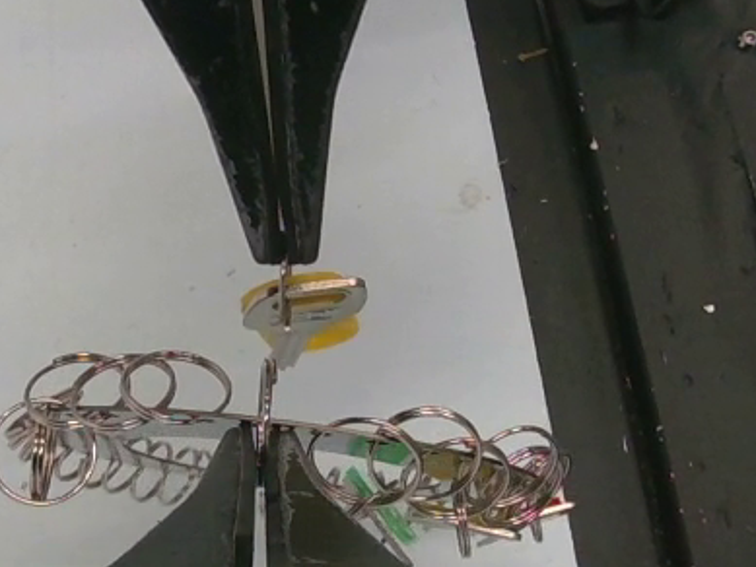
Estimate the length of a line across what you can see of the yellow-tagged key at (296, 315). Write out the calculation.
Actual size ≈ 2.4 cm
Edges: (258, 333), (365, 285)
Apparent size = √((365 − 258)² + (333 − 285)²) = 117 px
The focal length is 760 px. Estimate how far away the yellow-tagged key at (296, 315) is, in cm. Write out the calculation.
Distance from the camera = focal length × actual size / apparent size = 760 × 2.4 / 117 = 15.6 cm
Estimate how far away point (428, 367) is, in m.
0.348
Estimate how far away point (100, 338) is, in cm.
38.6
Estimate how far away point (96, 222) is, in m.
0.403
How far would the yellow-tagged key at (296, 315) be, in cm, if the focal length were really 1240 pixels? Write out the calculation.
Distance from the camera = focal length × actual size / apparent size = 1240 × 2.4 / 117 = 25.4 cm
